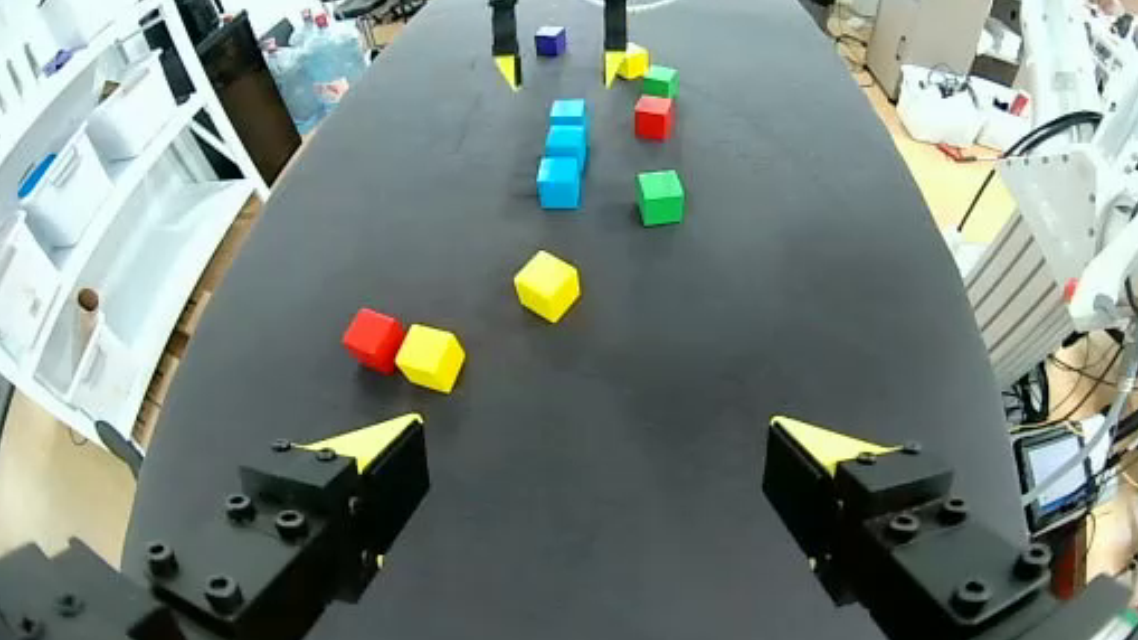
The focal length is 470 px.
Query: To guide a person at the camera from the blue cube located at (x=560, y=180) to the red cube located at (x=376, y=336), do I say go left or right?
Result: left
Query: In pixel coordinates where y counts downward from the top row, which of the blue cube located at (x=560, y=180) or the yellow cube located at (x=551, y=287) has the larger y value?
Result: the yellow cube
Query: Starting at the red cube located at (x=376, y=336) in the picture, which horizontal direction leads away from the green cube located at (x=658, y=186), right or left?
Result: left
